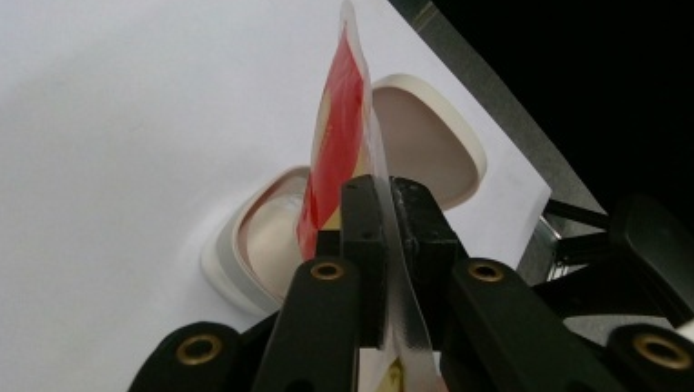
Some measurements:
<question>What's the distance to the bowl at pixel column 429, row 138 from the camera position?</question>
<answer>7.2 in</answer>
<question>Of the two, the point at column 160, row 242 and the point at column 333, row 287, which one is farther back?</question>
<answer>the point at column 160, row 242</answer>
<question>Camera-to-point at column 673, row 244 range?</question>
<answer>15.8 in</answer>
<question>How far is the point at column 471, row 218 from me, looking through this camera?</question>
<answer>16.1 in</answer>
